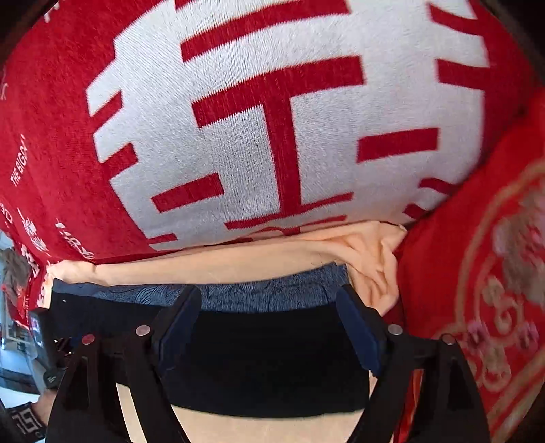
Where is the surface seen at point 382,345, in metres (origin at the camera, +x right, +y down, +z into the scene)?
(0.044, 0.044, 0.064)

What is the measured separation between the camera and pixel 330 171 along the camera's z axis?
0.159m

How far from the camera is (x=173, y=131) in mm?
135

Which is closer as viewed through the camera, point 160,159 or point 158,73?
point 158,73

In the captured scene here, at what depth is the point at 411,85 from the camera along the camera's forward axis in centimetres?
9.7

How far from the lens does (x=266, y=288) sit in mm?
233

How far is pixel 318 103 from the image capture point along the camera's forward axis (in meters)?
0.119

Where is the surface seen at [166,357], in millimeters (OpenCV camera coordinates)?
(-40, 49, 64)

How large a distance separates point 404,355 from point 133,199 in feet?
0.795

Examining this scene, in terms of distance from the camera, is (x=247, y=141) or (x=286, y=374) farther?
(x=286, y=374)

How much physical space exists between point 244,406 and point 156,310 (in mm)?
179

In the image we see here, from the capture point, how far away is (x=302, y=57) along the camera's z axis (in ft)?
0.319

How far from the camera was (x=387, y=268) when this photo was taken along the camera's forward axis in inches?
8.25

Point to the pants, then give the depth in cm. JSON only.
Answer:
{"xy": [266, 358], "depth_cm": 19.6}

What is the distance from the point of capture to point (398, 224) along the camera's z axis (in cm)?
21.8

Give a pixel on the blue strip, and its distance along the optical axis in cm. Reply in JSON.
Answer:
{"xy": [273, 296], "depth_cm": 22.7}

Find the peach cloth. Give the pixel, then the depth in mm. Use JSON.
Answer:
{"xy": [238, 259], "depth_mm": 251}

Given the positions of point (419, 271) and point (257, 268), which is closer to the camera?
point (419, 271)

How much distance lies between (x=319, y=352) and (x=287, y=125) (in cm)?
20.8

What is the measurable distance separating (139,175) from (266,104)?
12.9cm
